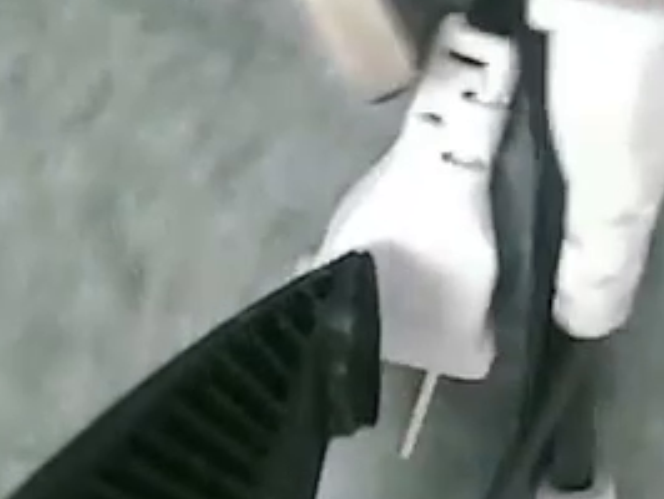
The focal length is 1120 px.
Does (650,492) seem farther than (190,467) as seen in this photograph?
Yes

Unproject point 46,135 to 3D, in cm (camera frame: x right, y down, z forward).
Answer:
(-3.2, -1.3, 13.1)

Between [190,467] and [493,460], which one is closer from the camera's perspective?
[190,467]

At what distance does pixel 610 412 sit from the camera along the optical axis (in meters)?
0.15

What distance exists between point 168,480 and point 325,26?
43 mm

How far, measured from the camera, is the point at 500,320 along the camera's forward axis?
5.55 inches

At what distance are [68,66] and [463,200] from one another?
0.05 meters

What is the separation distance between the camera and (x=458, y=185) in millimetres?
122

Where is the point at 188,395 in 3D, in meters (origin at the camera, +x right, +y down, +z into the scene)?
(-0.013, 0.013, 0.106)

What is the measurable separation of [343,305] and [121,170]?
0.111 feet

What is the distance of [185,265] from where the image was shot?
0.454 ft

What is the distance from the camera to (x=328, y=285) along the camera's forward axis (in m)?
0.12

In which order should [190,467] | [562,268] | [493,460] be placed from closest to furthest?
[190,467] → [562,268] → [493,460]

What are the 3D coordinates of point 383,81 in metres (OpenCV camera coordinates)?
(0.005, -0.017, 0.110)

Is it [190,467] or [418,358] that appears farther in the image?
[418,358]

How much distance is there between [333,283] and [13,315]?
0.146ft

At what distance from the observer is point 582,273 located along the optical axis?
0.12 m

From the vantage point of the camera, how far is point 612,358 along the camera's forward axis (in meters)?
0.14

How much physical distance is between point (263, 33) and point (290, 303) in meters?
0.03

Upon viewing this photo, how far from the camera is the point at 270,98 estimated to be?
0.13 meters

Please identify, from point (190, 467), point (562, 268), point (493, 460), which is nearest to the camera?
point (190, 467)

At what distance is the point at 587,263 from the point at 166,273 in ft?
0.17

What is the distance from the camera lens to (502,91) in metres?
0.12
